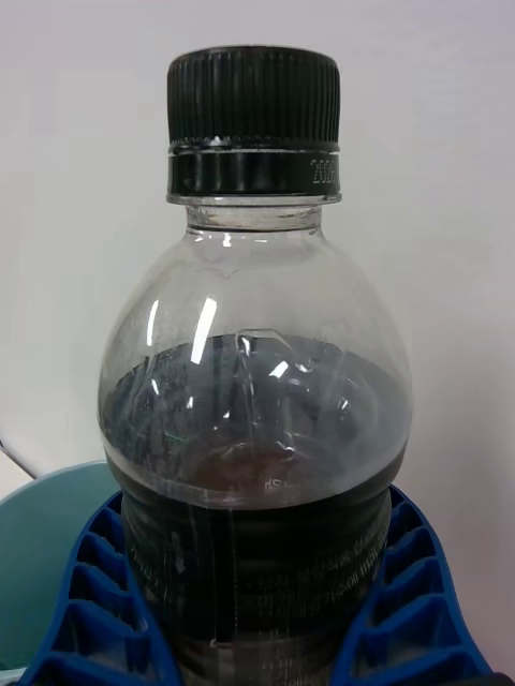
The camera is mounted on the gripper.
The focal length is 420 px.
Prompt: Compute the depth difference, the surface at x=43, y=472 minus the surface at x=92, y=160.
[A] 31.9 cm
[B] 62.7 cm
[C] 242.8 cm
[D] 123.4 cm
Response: [A] 31.9 cm

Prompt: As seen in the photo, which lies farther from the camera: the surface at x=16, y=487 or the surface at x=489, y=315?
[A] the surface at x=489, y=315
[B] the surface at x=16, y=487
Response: [B] the surface at x=16, y=487

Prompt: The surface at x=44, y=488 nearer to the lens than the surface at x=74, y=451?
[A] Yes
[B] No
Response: [A] Yes

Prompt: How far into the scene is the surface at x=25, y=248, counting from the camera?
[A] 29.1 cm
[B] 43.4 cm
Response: [B] 43.4 cm

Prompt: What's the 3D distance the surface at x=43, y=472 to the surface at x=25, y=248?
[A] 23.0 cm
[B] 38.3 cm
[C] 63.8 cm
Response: [B] 38.3 cm

